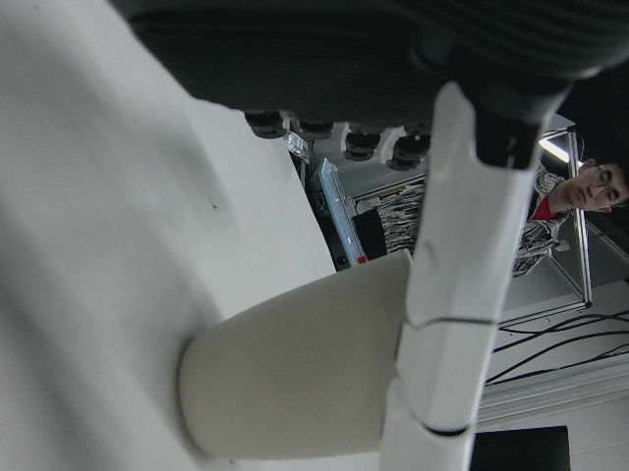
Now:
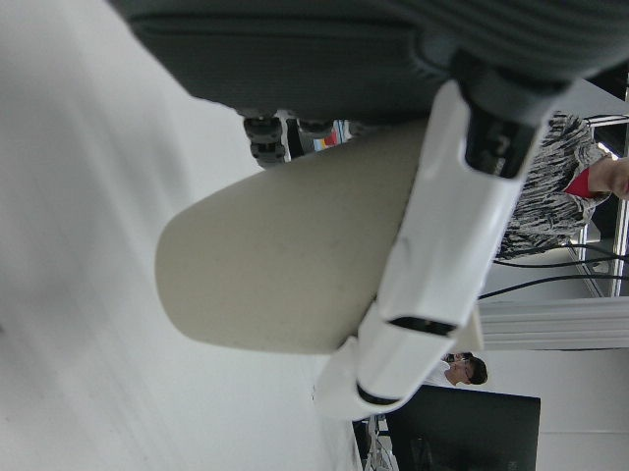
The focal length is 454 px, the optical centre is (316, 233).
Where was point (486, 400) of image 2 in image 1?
[523, 435]
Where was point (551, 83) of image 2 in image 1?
on the gripper
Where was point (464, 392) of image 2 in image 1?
[502, 433]
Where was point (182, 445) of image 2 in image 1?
out of view
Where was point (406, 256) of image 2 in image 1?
moved
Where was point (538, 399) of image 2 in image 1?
[565, 426]
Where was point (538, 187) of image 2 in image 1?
hidden
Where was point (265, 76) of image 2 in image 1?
on the gripper
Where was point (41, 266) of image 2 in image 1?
out of view
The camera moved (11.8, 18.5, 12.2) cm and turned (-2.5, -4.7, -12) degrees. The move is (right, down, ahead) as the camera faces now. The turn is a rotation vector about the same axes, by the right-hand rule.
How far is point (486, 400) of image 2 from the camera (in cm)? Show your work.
In image 1: (523, 435)
Lens distortion: small
Corrected for the turn = (523, 435) rotated by (2.5, 4.7, 12) degrees = (518, 462)
Parallax in y = 462 - 400 = 62 px
Pixels from centre = 462 - 233 = 229 px
Depth = (focal length * move down - pixels from centre * move ahead) / parallax = (454 * 18.5 - 229 * 12.2) / 62 = (8399 - 2793.8) / 62 = 5605.2 / 62 = 90.4 cm
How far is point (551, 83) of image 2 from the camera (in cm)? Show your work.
In image 1: it moves with the camera, so can't triangulate
Depth ~ 7.1 cm
